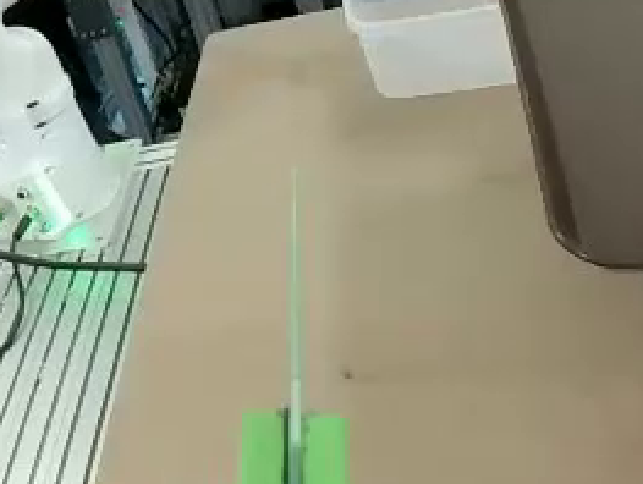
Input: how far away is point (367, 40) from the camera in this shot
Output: 84.6 centimeters
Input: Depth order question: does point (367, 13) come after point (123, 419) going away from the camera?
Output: yes
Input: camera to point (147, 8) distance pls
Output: 233.9 centimeters
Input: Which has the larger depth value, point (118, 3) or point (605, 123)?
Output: point (118, 3)
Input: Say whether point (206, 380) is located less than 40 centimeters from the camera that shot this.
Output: no
